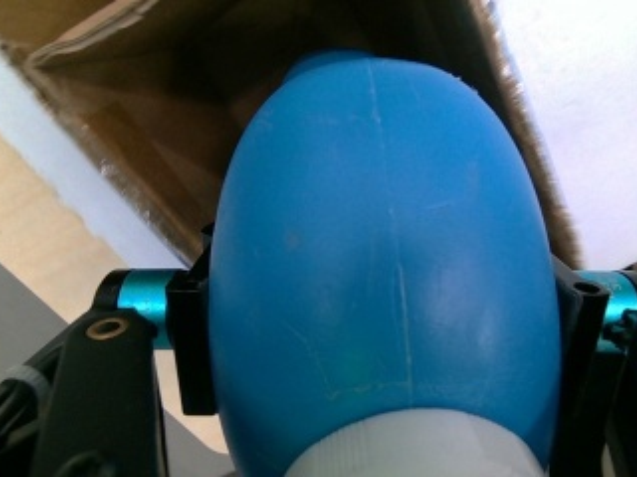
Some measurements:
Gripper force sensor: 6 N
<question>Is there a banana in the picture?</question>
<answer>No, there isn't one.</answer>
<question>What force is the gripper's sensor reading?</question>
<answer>The gripper force sensor reads 6 N.</answer>
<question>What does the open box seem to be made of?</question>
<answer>The box seems to be made of brown cardboard.</answer>
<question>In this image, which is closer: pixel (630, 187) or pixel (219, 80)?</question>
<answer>Pixel (219, 80)</answer>
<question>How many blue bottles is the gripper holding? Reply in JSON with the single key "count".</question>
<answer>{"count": 1}</answer>
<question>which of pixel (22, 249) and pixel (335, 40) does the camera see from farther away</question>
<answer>Pixel (22, 249)</answer>
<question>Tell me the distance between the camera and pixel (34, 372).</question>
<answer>Roughly 2.9 inches</answer>
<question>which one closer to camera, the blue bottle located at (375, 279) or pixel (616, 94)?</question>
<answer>The blue bottle located at (375, 279)</answer>
